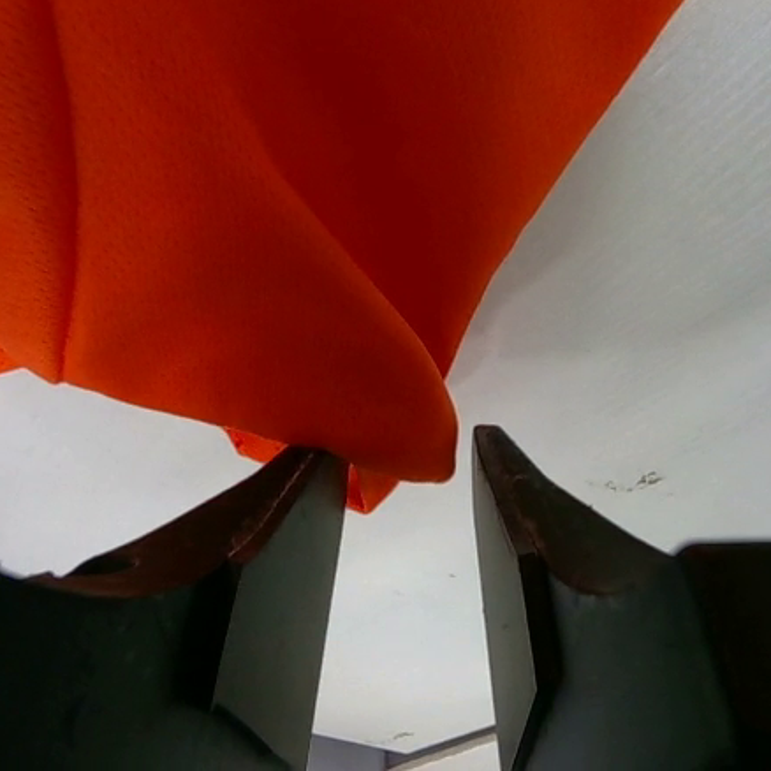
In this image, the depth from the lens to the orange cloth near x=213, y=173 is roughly 10.9cm.
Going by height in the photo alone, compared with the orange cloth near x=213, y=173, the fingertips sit lower.
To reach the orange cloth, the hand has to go left.
